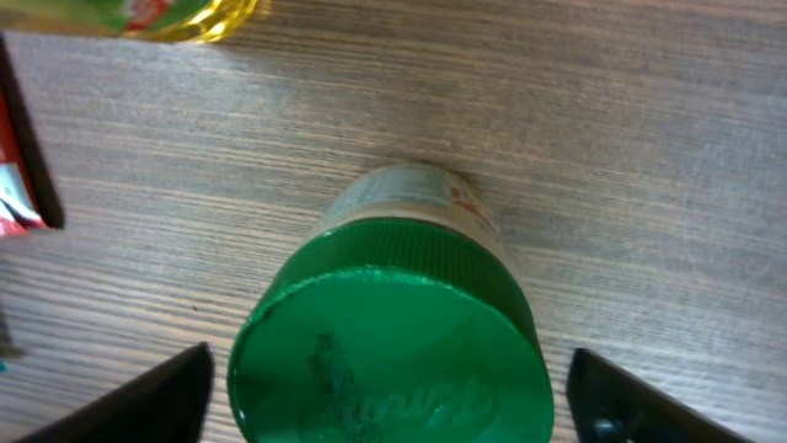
If I'm looking through this camera, how far away is the green-lidded jar located at (x=386, y=356)? Use cm. Roughly is fine. -> The camera sees the green-lidded jar located at (x=386, y=356) at a depth of 7 centimeters.
need to line up on the green-lidded jar located at (x=386, y=356), how much each way
Use cm. Roughly is fine. -> To line the gripper up with the green-lidded jar located at (x=386, y=356), it should move 0 centimeters to the left and 2 centimeters up.
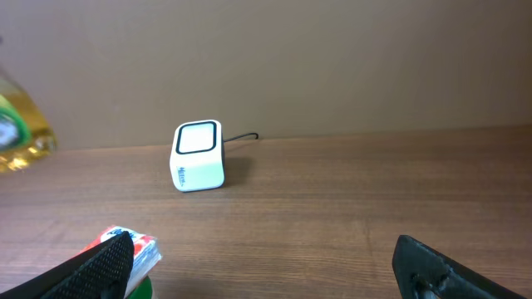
If I'm looking through this camera, how far away is the bottle located at (x=28, y=142)? Use cm. Roughly is fine. -> The camera sees the bottle located at (x=28, y=142) at a depth of 24 centimeters.
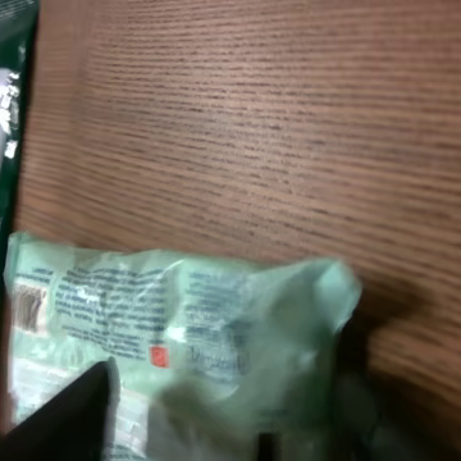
If I'm looking through this camera, how far away is the green packet located at (x=214, y=327)? Use cm. Roughly is fine. -> The camera sees the green packet located at (x=214, y=327) at a depth of 10 centimeters.
